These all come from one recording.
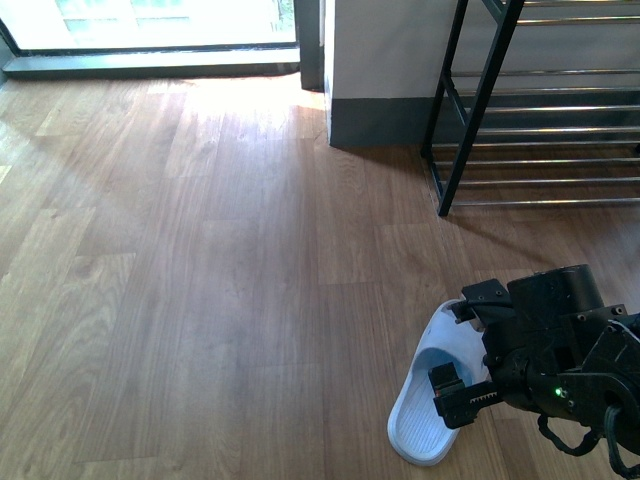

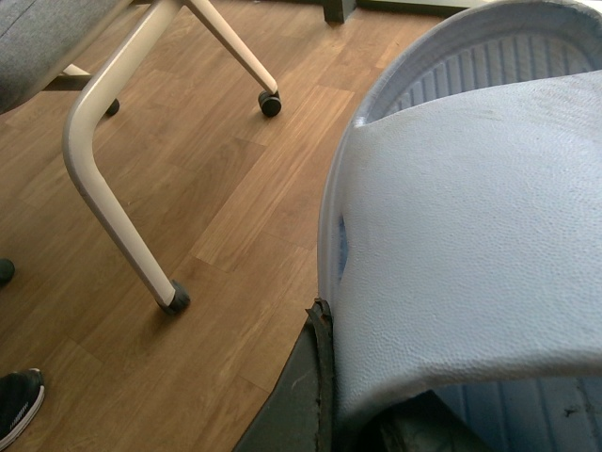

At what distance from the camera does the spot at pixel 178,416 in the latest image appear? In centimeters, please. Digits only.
54.6
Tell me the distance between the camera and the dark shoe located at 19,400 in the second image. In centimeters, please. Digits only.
58.9
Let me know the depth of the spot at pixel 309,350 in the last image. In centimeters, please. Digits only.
7.2
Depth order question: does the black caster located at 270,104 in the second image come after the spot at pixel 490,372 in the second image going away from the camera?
Yes.
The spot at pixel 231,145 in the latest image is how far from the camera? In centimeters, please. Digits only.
82.9
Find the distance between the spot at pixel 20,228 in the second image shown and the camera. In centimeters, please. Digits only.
85.2
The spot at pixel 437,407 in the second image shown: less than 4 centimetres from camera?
No.
